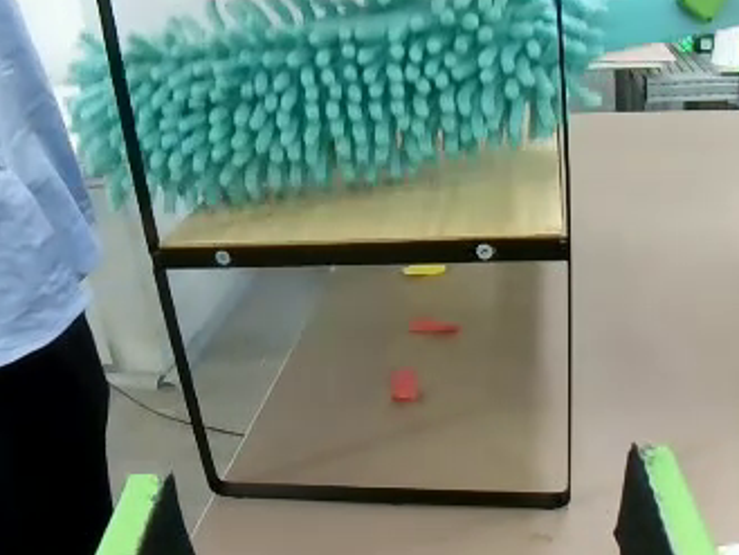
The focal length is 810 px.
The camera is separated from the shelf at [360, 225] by 38.7 centimetres.
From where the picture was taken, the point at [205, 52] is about 37.8 centimetres away.
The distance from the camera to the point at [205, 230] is 40.4 centimetres.
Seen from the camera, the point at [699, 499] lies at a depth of 40.3 centimetres.
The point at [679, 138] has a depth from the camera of 95.1 centimetres.
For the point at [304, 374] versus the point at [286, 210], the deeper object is the point at [304, 374].
